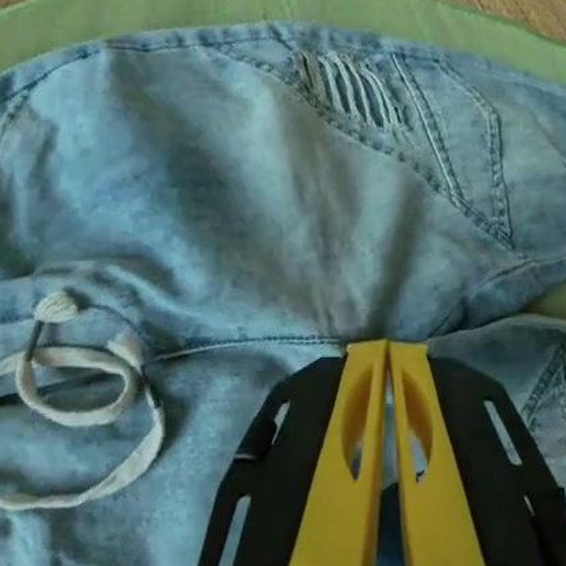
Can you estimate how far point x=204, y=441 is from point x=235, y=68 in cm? 29.7 centimeters
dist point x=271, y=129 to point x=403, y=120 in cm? 13.3 centimeters
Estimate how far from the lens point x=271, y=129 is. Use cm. 29.3 centimeters
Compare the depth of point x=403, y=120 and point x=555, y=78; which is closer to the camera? point x=403, y=120
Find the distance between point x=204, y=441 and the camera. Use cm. 21.1 centimeters
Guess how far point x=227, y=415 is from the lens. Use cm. 21.6 centimeters
